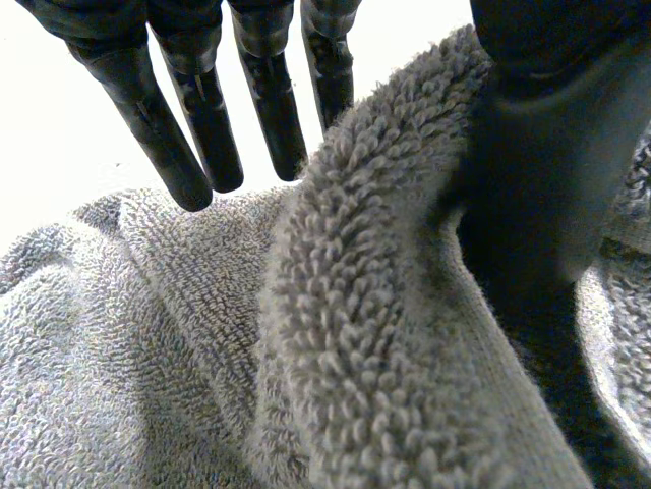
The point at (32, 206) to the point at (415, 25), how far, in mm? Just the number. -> 704
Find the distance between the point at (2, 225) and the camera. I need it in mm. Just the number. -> 573
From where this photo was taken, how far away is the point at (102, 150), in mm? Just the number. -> 595
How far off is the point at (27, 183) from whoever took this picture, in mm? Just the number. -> 571
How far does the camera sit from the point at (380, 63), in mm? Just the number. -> 719
